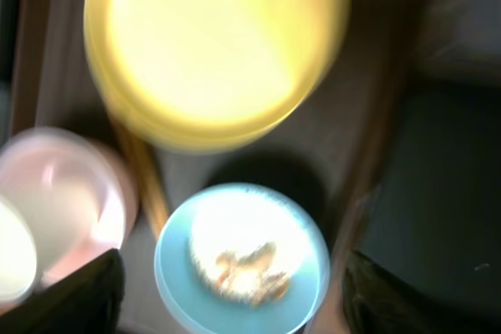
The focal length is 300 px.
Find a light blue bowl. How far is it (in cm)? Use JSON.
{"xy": [209, 314], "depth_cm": 25.2}
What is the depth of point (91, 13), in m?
0.23
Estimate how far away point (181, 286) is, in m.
0.25
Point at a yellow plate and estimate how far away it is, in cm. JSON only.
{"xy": [209, 66], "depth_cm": 23.6}
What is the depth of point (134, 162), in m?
0.26
